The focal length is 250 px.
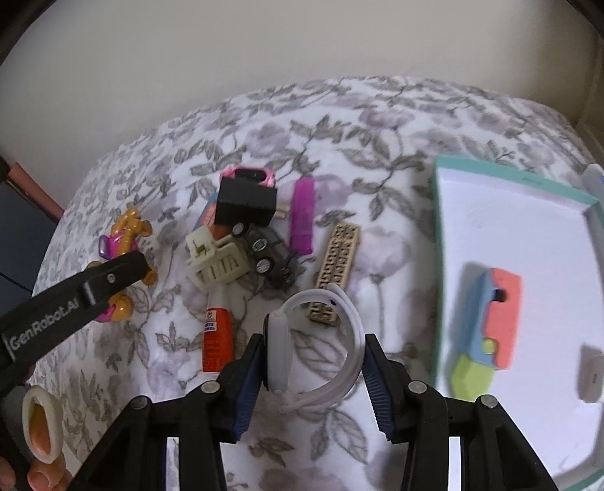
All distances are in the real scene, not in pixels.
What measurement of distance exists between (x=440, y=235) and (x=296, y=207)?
0.124 metres

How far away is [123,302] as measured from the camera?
0.129 metres

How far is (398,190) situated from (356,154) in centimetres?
6.6

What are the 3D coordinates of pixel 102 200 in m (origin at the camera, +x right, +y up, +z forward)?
(-0.424, 0.111, 0.403)

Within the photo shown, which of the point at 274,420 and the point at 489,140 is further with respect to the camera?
the point at 489,140

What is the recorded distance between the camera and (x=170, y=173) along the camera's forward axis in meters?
0.343

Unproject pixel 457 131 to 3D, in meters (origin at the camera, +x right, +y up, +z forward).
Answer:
(0.187, 0.146, 0.242)

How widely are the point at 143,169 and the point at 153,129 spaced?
7.63 inches

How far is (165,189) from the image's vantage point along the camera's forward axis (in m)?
0.321

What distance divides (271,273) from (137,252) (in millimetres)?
92

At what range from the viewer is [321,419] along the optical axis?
0.462 feet

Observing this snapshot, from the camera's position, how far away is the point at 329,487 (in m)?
0.111

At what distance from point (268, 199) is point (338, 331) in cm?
12.0

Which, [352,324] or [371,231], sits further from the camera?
[371,231]

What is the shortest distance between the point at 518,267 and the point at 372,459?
7.41 inches

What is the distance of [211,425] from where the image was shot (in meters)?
0.058

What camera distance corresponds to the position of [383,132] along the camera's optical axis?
0.858 ft

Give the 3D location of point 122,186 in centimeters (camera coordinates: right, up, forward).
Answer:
(-35.3, 12.7, 39.3)

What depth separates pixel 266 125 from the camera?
31.8 cm

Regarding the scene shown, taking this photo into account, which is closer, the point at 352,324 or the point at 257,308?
the point at 352,324

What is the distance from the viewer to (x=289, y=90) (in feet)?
1.234

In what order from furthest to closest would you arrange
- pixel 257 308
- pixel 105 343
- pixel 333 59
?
pixel 333 59 > pixel 105 343 > pixel 257 308

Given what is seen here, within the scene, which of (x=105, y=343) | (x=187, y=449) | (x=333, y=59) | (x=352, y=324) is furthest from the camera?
(x=333, y=59)
